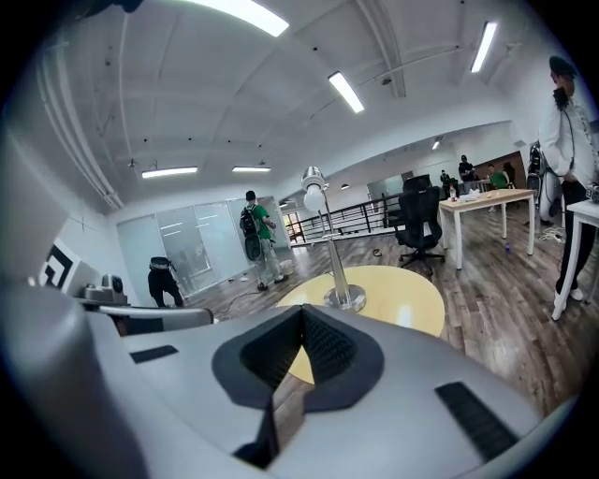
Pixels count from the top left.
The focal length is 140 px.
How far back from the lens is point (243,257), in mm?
Approx. 4551mm
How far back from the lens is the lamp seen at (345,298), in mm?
Approx. 447mm
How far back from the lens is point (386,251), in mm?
Approx. 2492mm
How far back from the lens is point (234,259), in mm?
Approx. 4327mm
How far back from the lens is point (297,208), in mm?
Approx. 6113mm
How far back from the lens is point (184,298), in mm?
Approx. 3083mm
